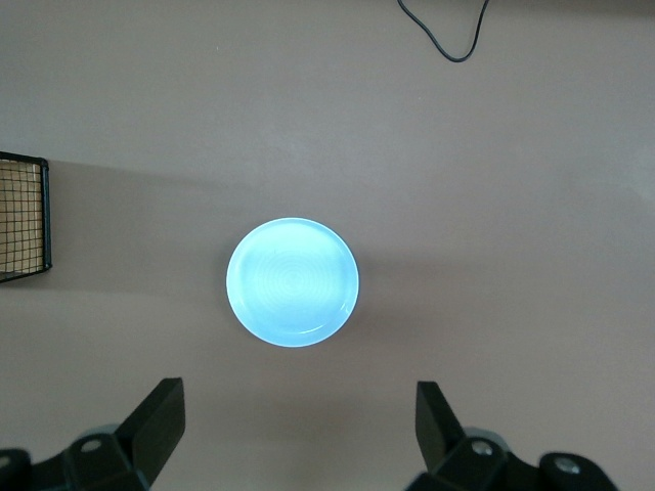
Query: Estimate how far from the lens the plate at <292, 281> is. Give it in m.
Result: About 0.572 metres.
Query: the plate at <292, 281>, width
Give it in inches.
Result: About 7.3 inches.
